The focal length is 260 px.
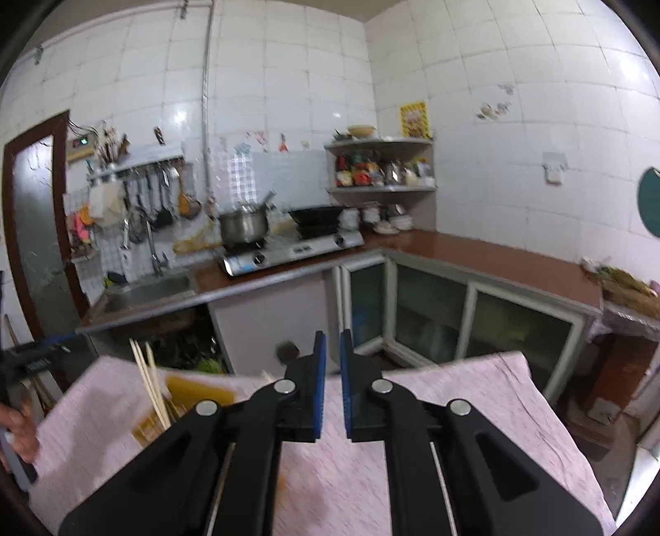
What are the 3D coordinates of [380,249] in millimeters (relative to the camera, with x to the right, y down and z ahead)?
(272, -99, 1343)

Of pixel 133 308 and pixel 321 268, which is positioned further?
pixel 321 268

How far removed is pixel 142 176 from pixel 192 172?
0.30 m

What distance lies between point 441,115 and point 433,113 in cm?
7.7

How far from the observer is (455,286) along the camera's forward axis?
104.1 cm

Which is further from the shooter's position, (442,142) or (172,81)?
(442,142)

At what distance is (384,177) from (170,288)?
142.9 cm

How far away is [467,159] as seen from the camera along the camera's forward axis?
1328mm

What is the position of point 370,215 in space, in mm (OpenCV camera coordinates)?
(294, -380, 1808)

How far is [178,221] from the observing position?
1.22 meters

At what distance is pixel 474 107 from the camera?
1.15m

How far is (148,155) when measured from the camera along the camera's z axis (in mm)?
1011

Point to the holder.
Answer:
(194,396)

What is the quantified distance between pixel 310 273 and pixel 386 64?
1831 mm

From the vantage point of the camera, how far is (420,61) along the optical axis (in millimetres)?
1308

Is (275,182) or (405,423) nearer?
(405,423)

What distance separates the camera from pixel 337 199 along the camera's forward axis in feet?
5.93

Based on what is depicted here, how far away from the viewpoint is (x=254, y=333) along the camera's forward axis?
1.11 meters
